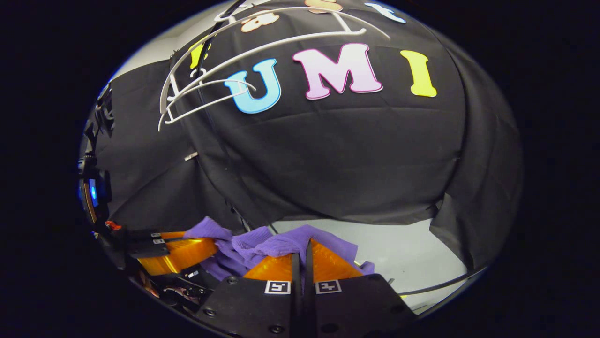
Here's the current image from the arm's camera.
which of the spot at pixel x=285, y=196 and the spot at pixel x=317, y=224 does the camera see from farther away The spot at pixel x=317, y=224.
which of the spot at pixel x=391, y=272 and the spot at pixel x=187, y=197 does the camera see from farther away The spot at pixel x=187, y=197.
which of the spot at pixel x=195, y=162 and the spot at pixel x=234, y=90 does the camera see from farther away The spot at pixel x=195, y=162.
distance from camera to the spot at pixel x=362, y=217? 97.6 cm.
